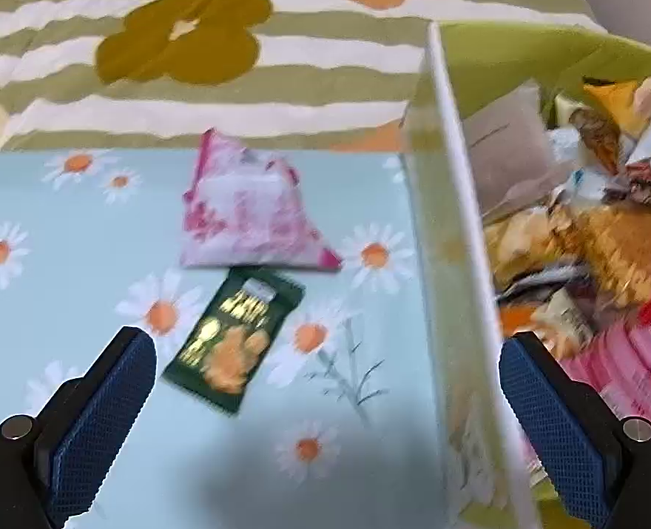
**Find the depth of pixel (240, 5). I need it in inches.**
25.6 inches

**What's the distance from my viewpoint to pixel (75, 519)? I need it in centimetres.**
23.1 centimetres

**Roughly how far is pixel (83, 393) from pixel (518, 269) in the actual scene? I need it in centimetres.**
25.4 centimetres

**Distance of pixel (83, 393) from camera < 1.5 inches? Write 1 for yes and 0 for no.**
0

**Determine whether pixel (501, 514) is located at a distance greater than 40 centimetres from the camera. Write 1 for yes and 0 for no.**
0

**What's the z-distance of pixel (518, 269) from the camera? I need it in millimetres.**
270 millimetres

